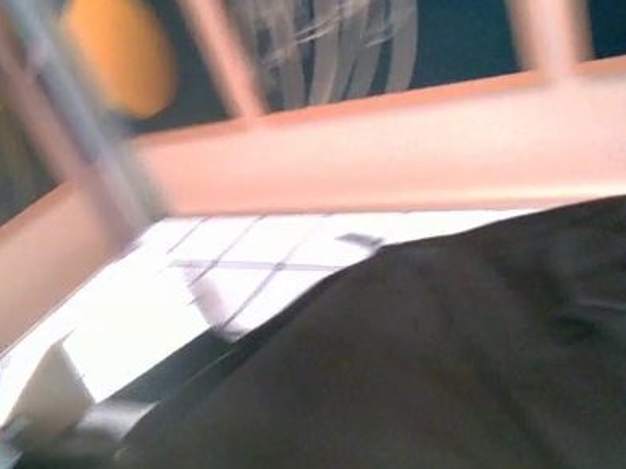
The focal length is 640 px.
- Given pixel [617, 329] and pixel [233, 34], return the one closer to the camera.
A: pixel [617, 329]
B: pixel [233, 34]
- A
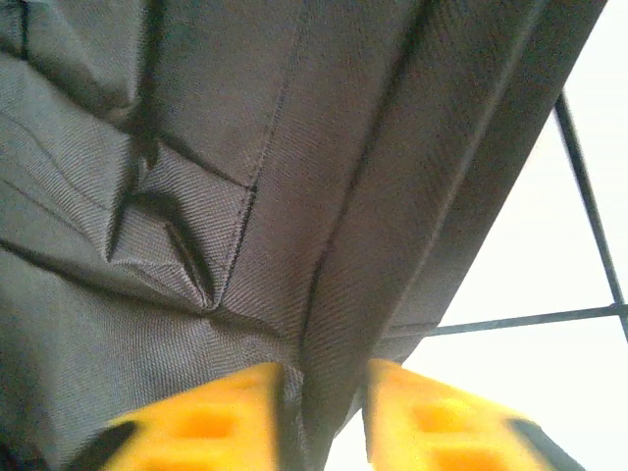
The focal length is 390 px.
- Given pixel [553, 214] and pixel [395, 267], return the one closer to the camera.
A: pixel [553, 214]
B: pixel [395, 267]
- B
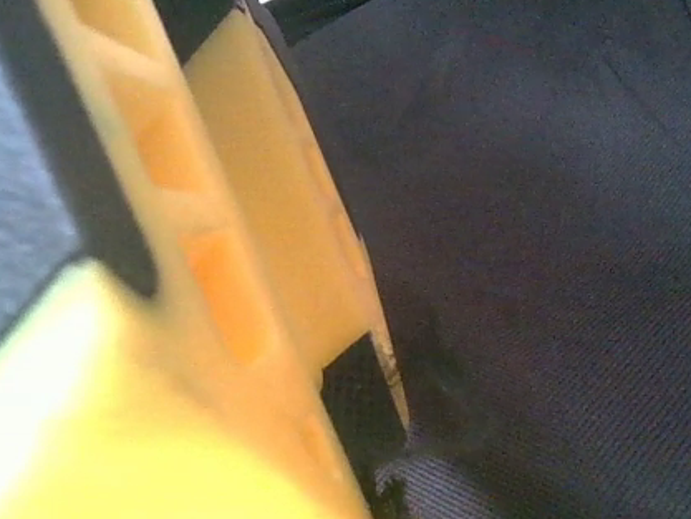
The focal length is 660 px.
- Given pixel [323, 388] and pixel [401, 324], return the one closer to the camera.
A: pixel [323, 388]
B: pixel [401, 324]
- A
